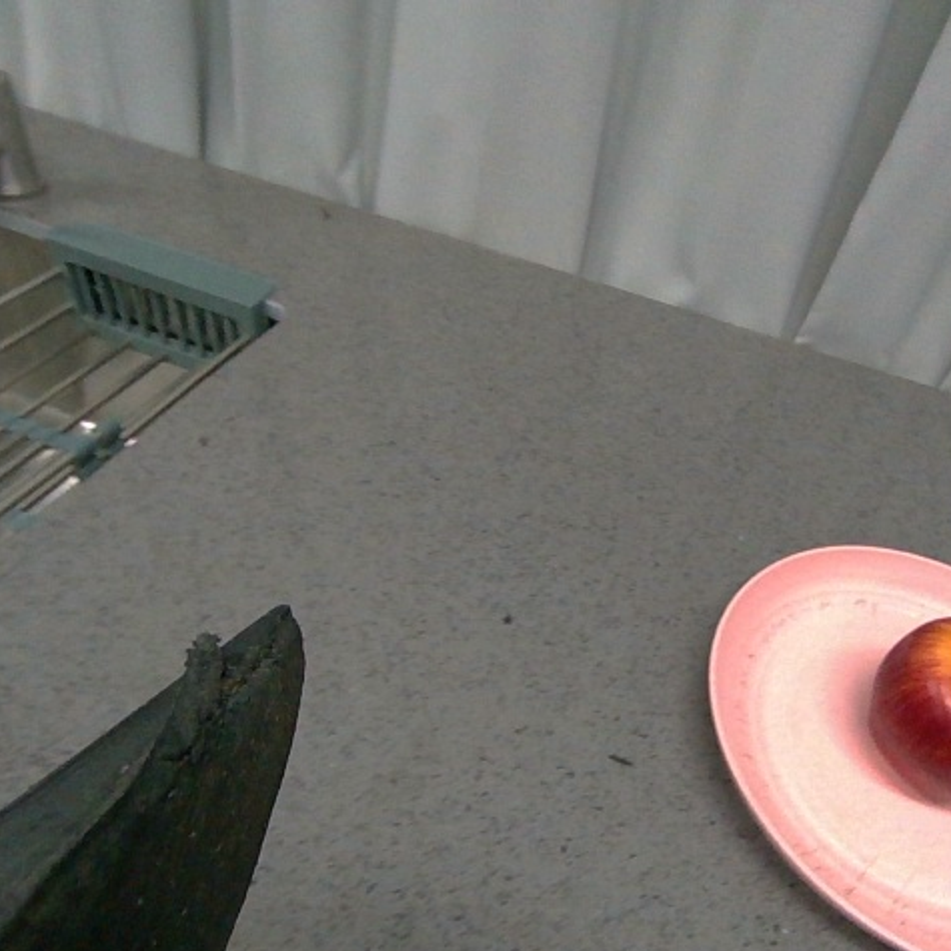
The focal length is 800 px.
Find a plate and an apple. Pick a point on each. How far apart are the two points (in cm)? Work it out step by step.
Plate: pixel (919, 869), depth ≈ 35.2 cm
Apple: pixel (923, 719), depth ≈ 34.7 cm
Offset across the image ≈ 6.8 cm
Depth offset = 35.2 - 34.7 = 0.5 cm
Distance = √(offset across the image² + depth offset²) = √(6.8² + 0.5²) = 6.8 cm
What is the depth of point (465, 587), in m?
0.439
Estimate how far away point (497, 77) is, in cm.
64.3
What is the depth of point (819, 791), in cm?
37.1
